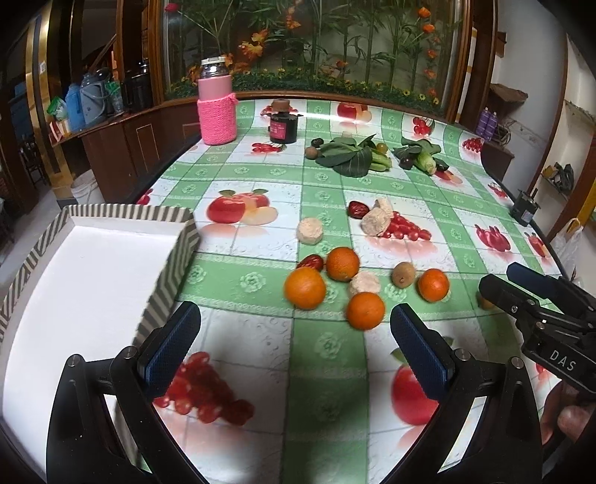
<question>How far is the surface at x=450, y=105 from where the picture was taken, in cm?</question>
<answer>101 centimeters</answer>
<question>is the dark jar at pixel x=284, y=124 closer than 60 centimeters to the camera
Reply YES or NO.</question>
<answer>YES</answer>
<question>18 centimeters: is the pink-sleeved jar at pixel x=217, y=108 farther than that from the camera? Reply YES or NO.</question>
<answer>YES</answer>
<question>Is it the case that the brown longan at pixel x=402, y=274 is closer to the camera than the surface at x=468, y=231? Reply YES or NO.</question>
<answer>YES</answer>
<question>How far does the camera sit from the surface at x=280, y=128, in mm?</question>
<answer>411 millimeters</answer>
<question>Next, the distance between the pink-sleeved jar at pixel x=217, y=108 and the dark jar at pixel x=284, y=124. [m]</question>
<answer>0.14 meters</answer>
